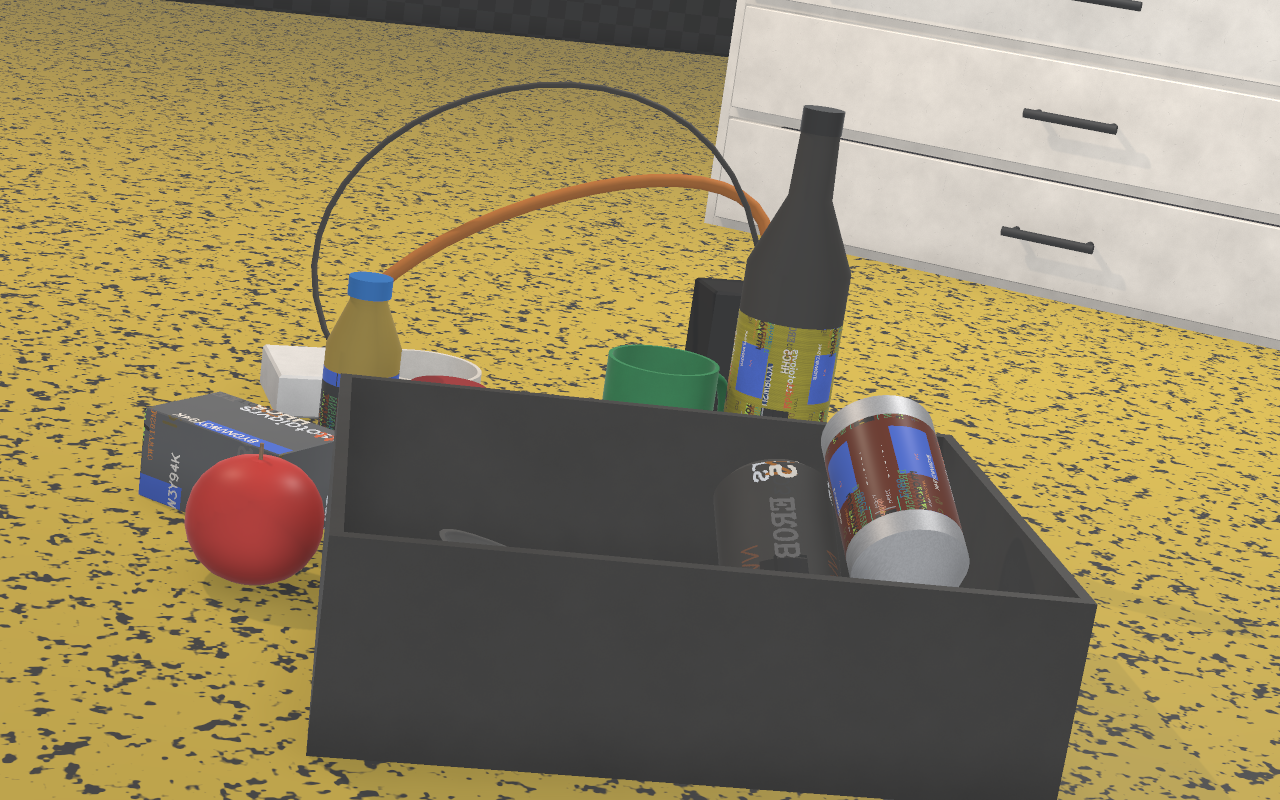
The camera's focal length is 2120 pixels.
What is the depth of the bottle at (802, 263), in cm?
149.6
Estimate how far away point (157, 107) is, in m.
2.951
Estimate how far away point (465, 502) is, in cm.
136.3
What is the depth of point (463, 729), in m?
1.089
